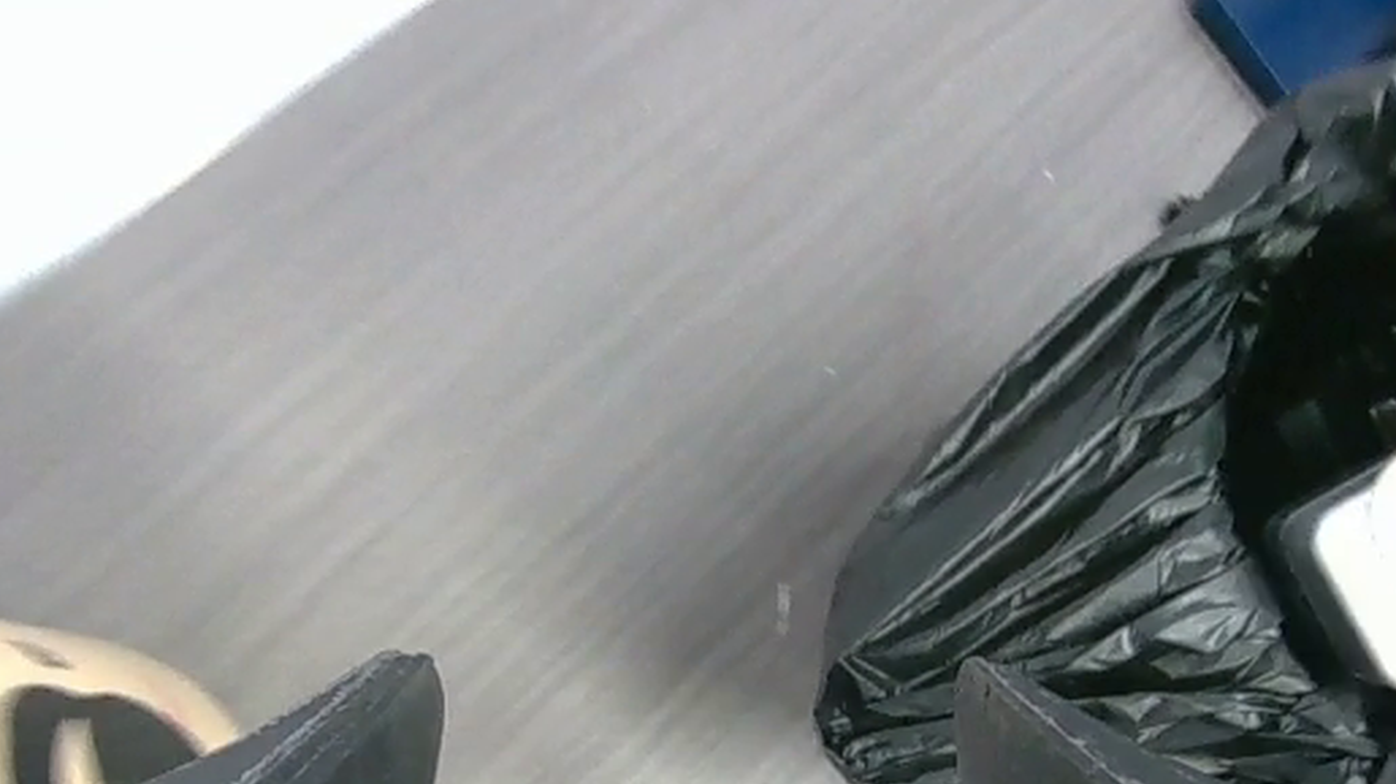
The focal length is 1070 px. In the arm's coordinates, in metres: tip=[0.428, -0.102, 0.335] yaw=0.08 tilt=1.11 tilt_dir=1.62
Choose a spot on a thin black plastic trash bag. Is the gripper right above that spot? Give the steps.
Thin black plastic trash bag: at (1386, 248)
Going straight down, the gripper lands at: (659, 755)
Offset right in the image ≈ 0.190 m
Offset up in the image ≈ 0.124 m
Image right, in the arm's axes = (cos(yaw), sin(yaw)) = (cos(0.08), sin(0.08)) = (0.997, 0.080)
Image up, in the arm's axes = (-sin(yaw), cos(yaw)) = (-0.080, 0.997)
Move = offset right × image right + offset up × image up = 0.190 × (0.997, 0.080) + 0.124 × (-0.080, 0.997) = (0.180, 0.139) m
New position = tip + move = (0.428, -0.102) + (0.180, 0.139) = (0.608, 0.037) m
Distance to move = √(0.180² + 0.139²) = 0.227 m
Lined up (within 0.02 m)? 0.227 ≥ 0.02, so no
